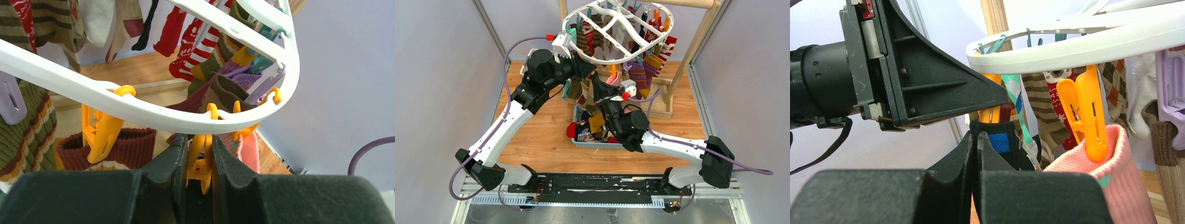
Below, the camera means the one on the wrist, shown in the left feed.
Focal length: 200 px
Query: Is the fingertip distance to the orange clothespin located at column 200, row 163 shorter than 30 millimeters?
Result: yes
